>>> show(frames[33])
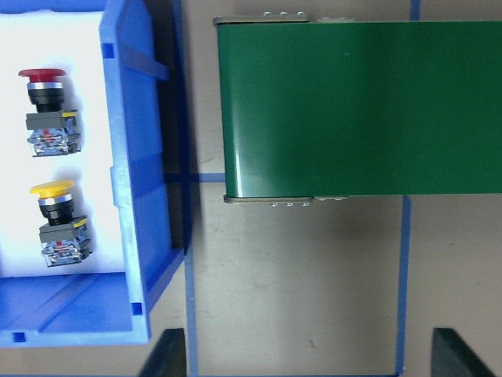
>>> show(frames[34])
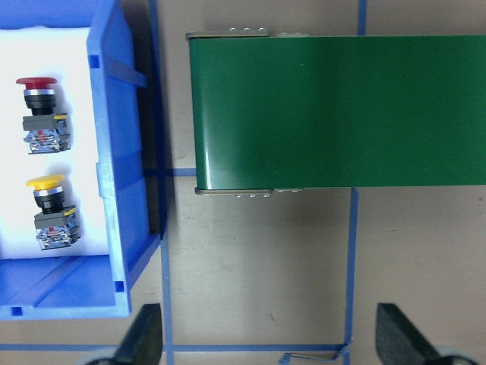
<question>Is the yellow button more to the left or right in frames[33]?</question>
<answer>left</answer>
